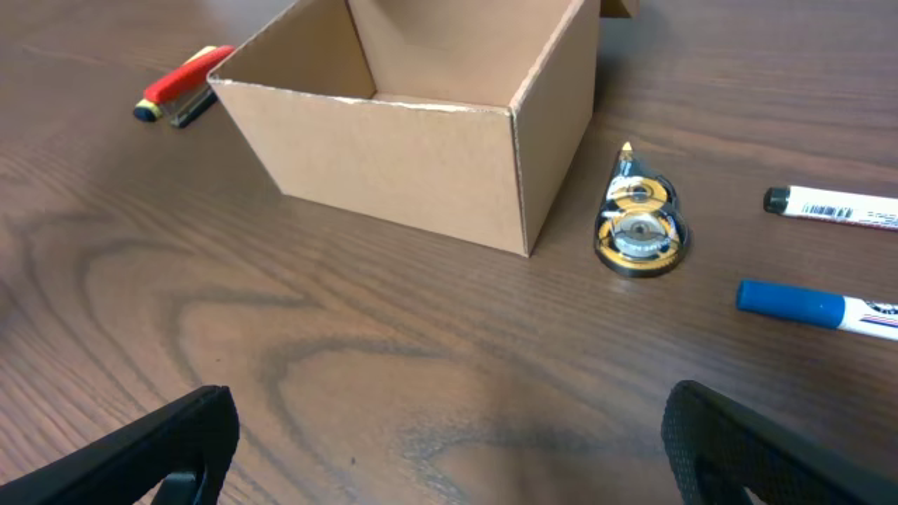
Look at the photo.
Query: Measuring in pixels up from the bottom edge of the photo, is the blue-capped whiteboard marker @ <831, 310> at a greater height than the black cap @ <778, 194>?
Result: no
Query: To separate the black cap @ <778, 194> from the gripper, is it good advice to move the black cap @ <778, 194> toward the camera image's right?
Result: yes
